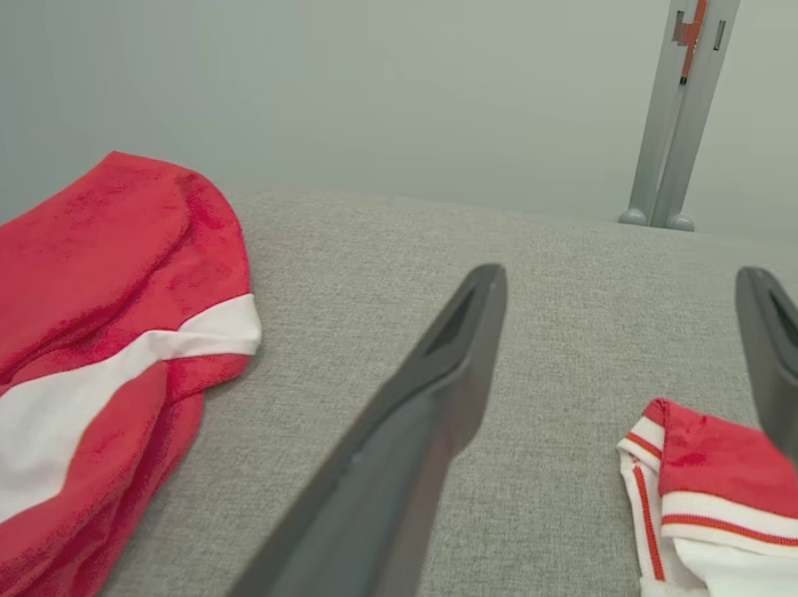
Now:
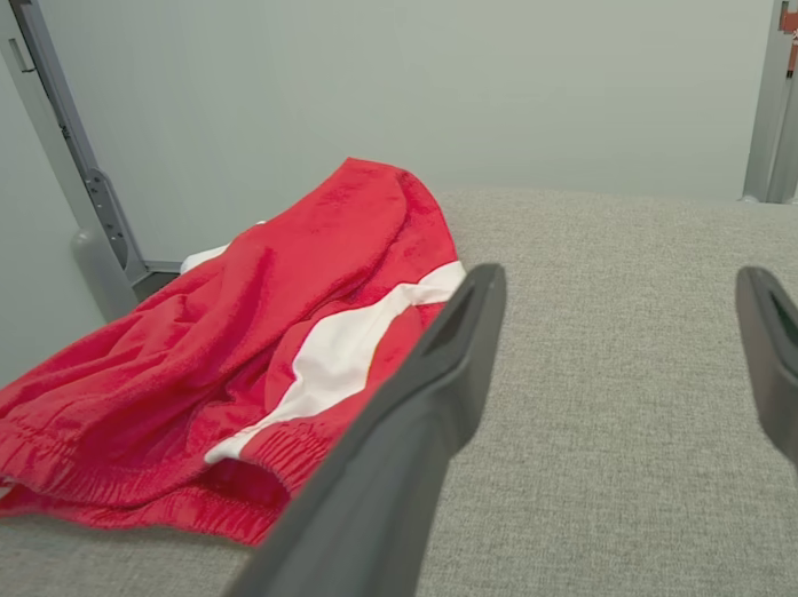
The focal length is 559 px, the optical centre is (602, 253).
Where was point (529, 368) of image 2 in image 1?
[317, 449]
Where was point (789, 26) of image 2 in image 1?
[683, 38]
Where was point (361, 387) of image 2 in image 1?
[56, 490]
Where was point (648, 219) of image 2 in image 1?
[508, 243]
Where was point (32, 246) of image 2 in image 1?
out of view
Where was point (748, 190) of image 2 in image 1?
[634, 203]
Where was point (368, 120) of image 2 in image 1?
[203, 95]
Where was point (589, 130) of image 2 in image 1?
[466, 128]
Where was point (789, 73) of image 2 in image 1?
[681, 87]
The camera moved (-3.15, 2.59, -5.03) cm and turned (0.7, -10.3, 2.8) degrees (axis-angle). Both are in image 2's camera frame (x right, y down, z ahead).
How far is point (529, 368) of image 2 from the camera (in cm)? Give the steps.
Match in image 1: (317, 449)
Lens distortion: small
Corrected for the turn = (317, 449) rotated by (-0.7, 10.3, -2.8) degrees = (442, 453)
Disparity in x = 442 − 529 = -87 px
Pixels from centre = 442 − 602 = -160 px
Depth = (focal length × move right − pixels from centre × move ahead) / disparity = (559 × (-3.15) − (-160) × (-5.03)) / (-87) = (-1760.85 − 804.8) / (-87) = -2565.65 / (-87) = 29.5 cm
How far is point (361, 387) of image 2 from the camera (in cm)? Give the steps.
Match in image 1: (56, 490)
Lens distortion: too large to triangulate
Estimated depth ≈ 24.5 cm
